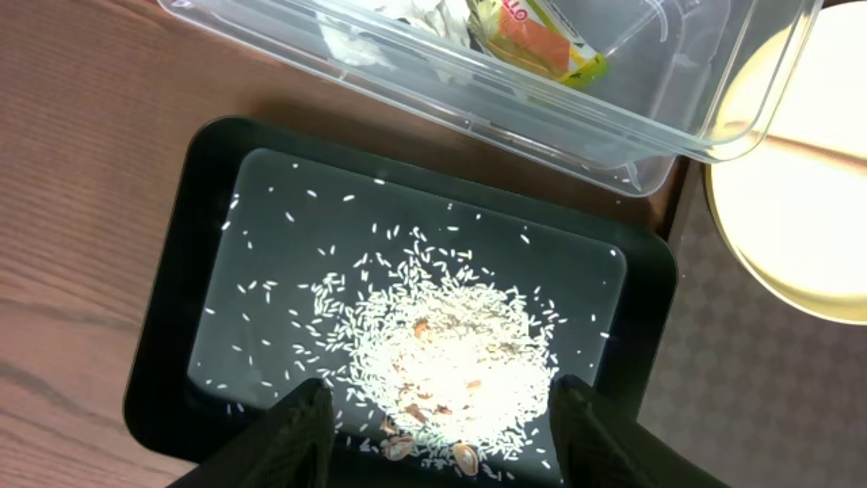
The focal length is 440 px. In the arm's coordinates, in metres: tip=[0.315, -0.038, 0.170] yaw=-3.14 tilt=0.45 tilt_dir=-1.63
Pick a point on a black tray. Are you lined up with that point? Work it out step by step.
Black tray: pixel (176, 312)
Spot straight below the gripper: (426, 297)
Offset right in the image ≈ -0.147 m
Offset up in the image ≈ -0.009 m
Image right, in the arm's axes = (cos(yaw), sin(yaw)) = (cos(-3.14), sin(-3.14)) = (-1.000, -0.002)
Image up, in the arm's axes = (-sin(yaw), cos(yaw)) = (0.002, -1.000)
Move = offset right × image right + offset up × image up = -0.147 × (-1.000, -0.002) + (-0.009) × (0.002, -1.000) = (0.147, 0.009) m
New position = tip + move = (0.315, -0.038) + (0.147, 0.009) = (0.462, -0.029) m
Distance to move = √(0.147² + 0.009²) = 0.147 m
Lined up (within 0.02 m)? 0.147 ≥ 0.02, so no
